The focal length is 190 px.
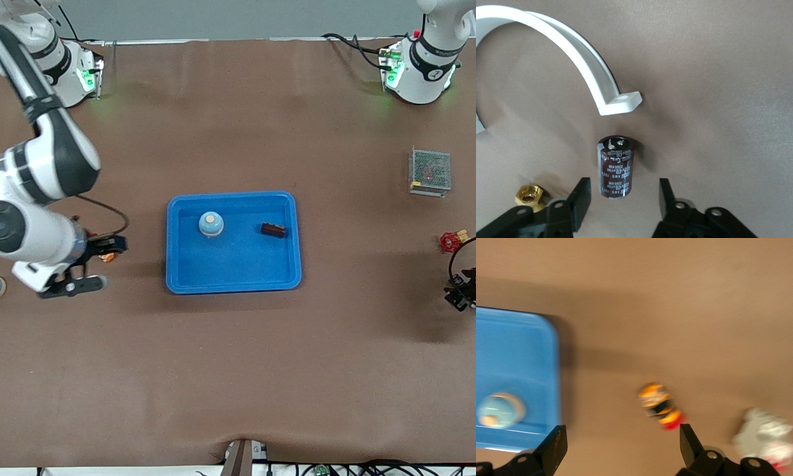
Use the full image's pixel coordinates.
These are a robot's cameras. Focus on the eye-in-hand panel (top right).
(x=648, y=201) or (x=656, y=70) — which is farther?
(x=648, y=201)

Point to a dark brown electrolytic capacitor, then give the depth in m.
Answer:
(616,166), 0.147 m

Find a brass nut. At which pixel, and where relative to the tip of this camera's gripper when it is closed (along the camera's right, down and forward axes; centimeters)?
(529, 194), offset (-10.6, 1.8, 4.3)

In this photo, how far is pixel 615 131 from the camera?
0.550 ft

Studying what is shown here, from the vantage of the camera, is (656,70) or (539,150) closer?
(656,70)

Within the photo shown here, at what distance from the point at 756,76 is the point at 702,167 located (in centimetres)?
8.1

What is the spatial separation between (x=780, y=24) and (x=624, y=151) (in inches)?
5.09

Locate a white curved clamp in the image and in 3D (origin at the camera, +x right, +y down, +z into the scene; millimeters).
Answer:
(575,54), at (-39, -42, 121)

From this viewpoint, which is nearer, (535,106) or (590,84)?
(590,84)

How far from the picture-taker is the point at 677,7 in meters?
0.121

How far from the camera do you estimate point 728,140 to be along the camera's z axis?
0.485 ft

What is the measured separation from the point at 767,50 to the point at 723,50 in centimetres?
2.6

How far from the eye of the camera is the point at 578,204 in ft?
0.425

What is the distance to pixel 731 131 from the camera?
0.475 ft

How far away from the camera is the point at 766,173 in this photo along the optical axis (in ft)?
0.498

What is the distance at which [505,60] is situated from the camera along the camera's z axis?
6.45 inches

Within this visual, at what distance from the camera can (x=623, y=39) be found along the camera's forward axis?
0.136 meters

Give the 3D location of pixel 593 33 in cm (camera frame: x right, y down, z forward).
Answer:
(-3.1, -6.4, 13.9)

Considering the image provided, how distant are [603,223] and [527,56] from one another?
0.188 meters

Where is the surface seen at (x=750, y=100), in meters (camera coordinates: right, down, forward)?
(0.080, -0.014, 0.133)
